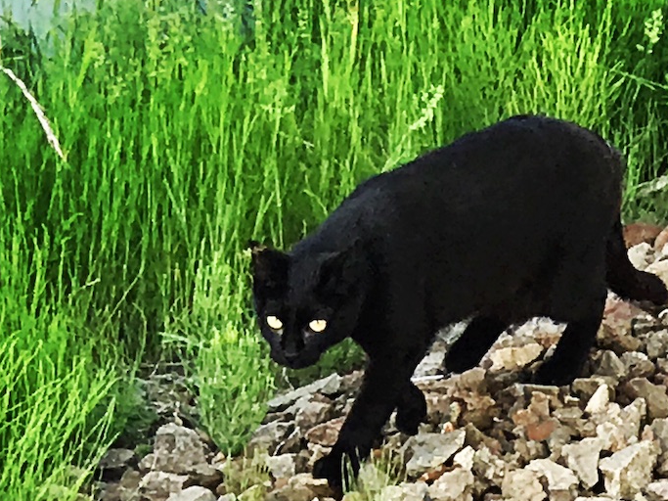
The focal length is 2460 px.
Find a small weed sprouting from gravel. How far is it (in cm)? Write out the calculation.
Location: (225, 358)
Endpoints: (208, 257), (239, 452)
Apparent size = √((239 − 208)² + (452 − 257)²) = 197 px
Actual size ≈ 21.2 cm
Depth = focal length × actual size / apparent size = 2460 × 21.2 / 197 = 264.7 cm
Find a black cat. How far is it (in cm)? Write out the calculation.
Location: (455, 266)
Endpoints: (272, 356), (620, 185)
Apparent size = √((620 − 272)² + (356 − 185)²) = 388 px
Actual size ≈ 41.7 cm
Depth = focal length × actual size / apparent size = 2460 × 41.7 / 388 = 264.4 cm
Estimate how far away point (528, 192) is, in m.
2.697
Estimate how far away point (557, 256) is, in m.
2.769
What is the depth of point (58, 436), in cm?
252.4
